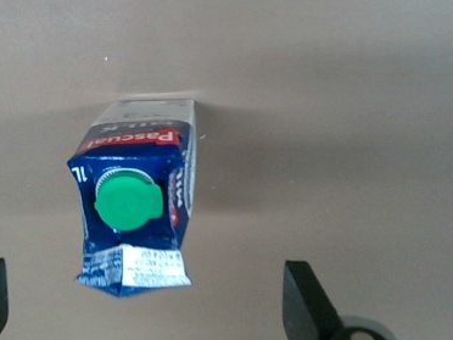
width (the green cap) (cm): 3.5
